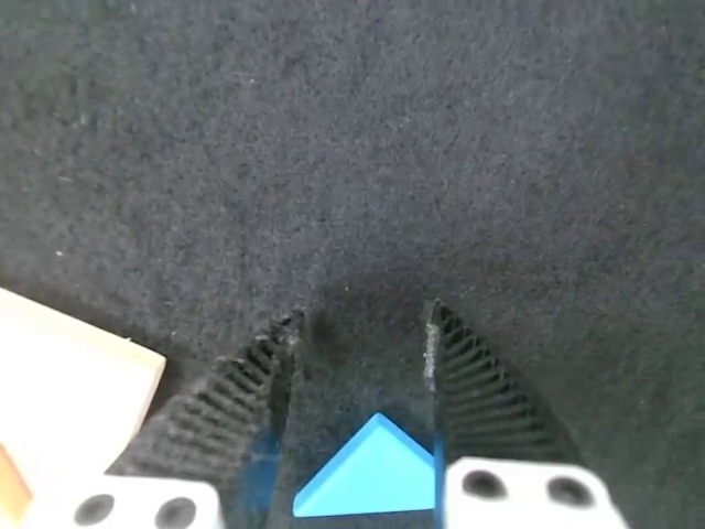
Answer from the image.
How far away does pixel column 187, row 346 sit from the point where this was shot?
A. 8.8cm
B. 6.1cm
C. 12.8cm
C

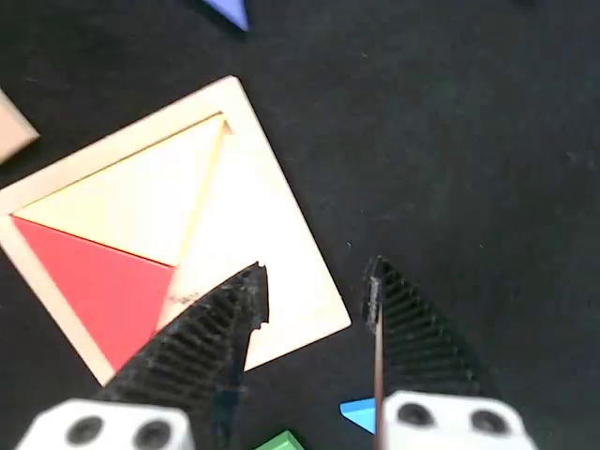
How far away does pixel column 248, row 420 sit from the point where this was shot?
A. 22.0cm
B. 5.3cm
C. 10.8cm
A

